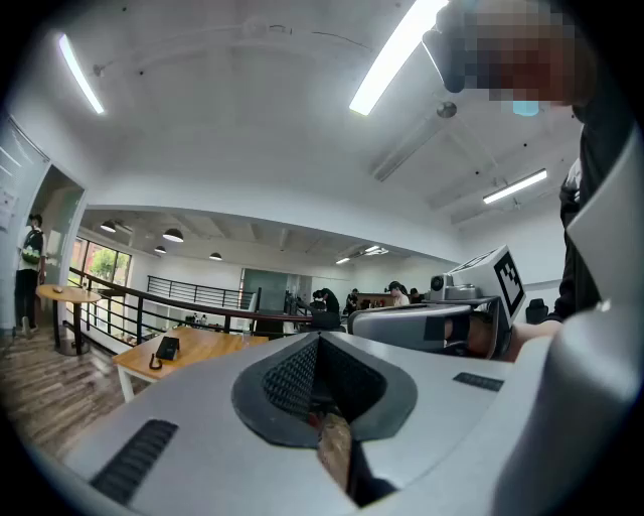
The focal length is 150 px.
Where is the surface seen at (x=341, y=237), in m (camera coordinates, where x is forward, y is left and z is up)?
(2.066, -0.305, 0.275)

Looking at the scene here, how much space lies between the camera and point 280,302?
7.109 m

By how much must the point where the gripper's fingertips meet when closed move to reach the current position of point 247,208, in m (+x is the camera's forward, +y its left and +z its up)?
(1.578, 0.889, 0.650)

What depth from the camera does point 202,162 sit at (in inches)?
64.03

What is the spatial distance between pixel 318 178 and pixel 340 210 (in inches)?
22.77

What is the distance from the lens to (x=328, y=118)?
165.2cm

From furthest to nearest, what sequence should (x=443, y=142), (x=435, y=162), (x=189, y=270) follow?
(x=189, y=270) → (x=435, y=162) → (x=443, y=142)

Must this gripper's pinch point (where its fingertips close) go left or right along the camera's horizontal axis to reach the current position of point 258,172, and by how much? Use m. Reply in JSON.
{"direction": "left", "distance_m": 0.849}

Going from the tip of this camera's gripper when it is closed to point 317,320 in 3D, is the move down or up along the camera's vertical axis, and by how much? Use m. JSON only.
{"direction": "down", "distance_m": 0.660}

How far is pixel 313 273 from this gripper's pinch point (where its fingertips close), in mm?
7175

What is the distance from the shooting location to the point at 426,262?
152.10 inches

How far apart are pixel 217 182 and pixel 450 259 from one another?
4.350 meters

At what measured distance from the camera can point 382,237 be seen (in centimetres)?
217.9

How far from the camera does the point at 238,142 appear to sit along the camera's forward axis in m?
1.820

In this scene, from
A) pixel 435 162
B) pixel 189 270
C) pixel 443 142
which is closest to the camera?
pixel 443 142

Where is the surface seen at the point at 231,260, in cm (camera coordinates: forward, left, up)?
(610.8, 385.0, -14.8)

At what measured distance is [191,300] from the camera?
5.504 m

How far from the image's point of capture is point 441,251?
8.442 feet

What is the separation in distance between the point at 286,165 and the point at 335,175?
75.8 centimetres

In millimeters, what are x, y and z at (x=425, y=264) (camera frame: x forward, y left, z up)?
(3881, -3074, -216)

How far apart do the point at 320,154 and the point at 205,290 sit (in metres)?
7.058

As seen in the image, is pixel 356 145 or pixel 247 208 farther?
pixel 356 145

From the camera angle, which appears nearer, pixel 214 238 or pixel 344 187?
pixel 344 187

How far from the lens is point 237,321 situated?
589.1 centimetres

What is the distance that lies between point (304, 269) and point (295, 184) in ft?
17.928

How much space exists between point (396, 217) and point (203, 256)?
24.241ft

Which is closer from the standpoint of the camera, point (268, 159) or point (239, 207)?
point (239, 207)
